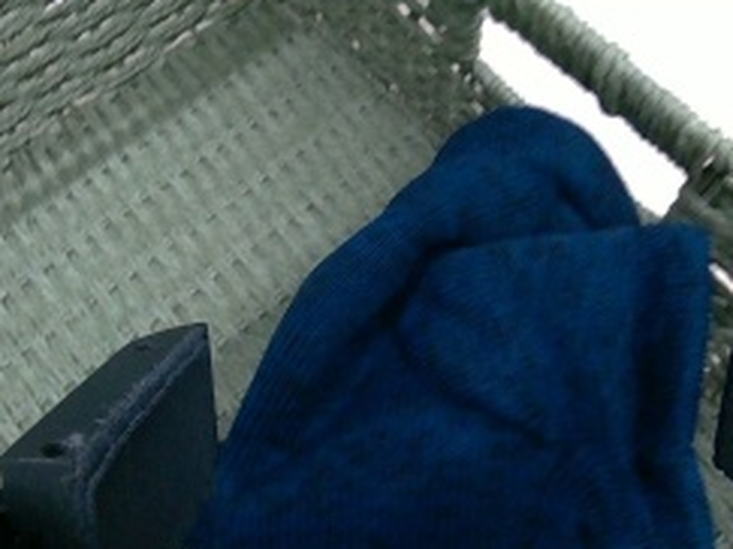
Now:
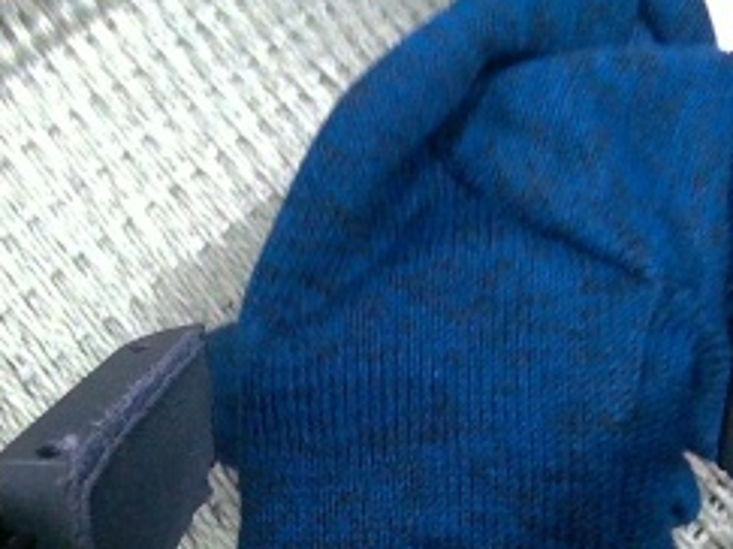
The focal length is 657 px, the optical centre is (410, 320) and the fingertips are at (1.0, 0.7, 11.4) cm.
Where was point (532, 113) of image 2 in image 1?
[459, 297]
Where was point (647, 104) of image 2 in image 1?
[556, 284]
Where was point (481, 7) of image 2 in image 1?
[415, 214]
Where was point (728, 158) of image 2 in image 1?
[630, 324]
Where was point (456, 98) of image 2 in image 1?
[399, 282]
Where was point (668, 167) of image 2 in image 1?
[575, 337]
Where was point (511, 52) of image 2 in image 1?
[444, 242]
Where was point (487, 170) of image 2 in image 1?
[421, 346]
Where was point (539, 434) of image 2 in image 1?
out of view
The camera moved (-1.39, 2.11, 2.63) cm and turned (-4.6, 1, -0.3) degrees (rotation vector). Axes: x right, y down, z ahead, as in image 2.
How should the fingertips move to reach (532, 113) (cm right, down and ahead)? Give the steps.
In image 1: (459, 297)
Lens distortion: small
Corrected for the turn = (459, 297) rotated by (4.6, -1, 0.3) degrees = (448, 244)
Parallax in y = 244 - 113 = 131 px
Pixels from centre = 244 - 320 = -76 px
Depth = (focal length × move down - pixels from centre × move ahead) / parallax = (657 × 2.11 - (-76) × 2.63) / 131 = (1386.27 - (-199.88)) / 131 = 1586.15 / 131 = 12.1 cm
Right of the camera = (x - centre x) × depth / focal length = (532 - 410) × 12.1 / 657 = 2.2 cm
Down from the camera = (y - centre y) × depth / focal length = (113 - 320) × 12.1 / 657 = -3.8 cm
Offset = (right, down, depth) - fingertips = (2.2, -3.8, 12.1) - (1.0, 0.7, 11.4) = (1.2, -4.5, 0.7) cm
Would the fingertips close on that exact spot? no
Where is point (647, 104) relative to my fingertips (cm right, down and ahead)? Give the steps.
In image 1: (556, 284)
Lens distortion: small
Corrected for the turn = (556, 284) rotated by (4.6, -1, 0.3) degrees = (545, 232)
Parallax in y = 232 - 104 = 128 px
Pixels from centre = 232 - 320 = -88 px
Depth = (focal length × move down - pixels from centre × move ahead) / parallax = (657 × 2.11 - (-88) × 2.63) / 128 = (1386.27 - (-231.44)) / 128 = 1617.71 / 128 = 12.6 cm
Right of the camera = (x - centre x) × depth / focal length = (647 - 410) × 12.6 / 657 = 4.5 cm
Down from the camera = (y - centre y) × depth / focal length = (104 - 320) × 12.6 / 657 = -4.1 cm
Offset = (right, down, depth) - fingertips = (4.5, -4.1, 12.6) - (1.0, 0.7, 11.4) = (3.5, -4.8, 1.2) cm
Would the fingertips close on that exact spot? no
